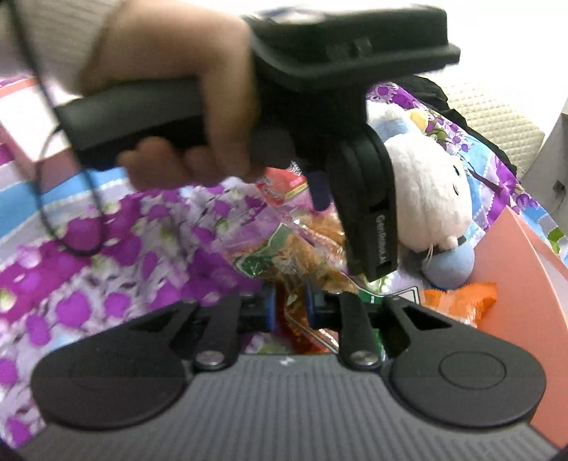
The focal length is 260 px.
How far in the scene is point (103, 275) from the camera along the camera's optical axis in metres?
0.138

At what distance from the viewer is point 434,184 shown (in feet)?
0.713

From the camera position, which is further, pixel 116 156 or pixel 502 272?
pixel 502 272

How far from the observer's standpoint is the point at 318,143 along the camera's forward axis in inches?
4.65

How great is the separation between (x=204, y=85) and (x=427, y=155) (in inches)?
8.69

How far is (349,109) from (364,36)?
0.106 ft

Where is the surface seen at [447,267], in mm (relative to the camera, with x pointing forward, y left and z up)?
(230, -162, -50)

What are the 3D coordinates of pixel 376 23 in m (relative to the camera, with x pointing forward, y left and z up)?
(0.077, -0.034, 0.075)

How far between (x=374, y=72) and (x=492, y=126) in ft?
6.246

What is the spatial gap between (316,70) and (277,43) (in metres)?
0.024

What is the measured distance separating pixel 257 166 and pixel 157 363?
0.324ft

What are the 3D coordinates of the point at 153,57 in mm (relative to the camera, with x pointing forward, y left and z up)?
(81, 54, 65)

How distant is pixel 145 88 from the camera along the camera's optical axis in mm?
92

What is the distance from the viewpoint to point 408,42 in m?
0.083

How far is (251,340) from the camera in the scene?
147 millimetres

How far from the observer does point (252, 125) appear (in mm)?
105

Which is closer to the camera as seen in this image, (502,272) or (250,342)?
(250,342)

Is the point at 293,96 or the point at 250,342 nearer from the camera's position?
the point at 293,96

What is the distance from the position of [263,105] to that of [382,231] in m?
0.082

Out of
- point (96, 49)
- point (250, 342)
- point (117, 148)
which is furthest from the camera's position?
point (250, 342)

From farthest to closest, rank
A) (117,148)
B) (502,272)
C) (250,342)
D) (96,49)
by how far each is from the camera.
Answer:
1. (502,272)
2. (250,342)
3. (117,148)
4. (96,49)

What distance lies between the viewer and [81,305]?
0.383 ft

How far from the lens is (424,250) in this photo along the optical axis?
25.2cm
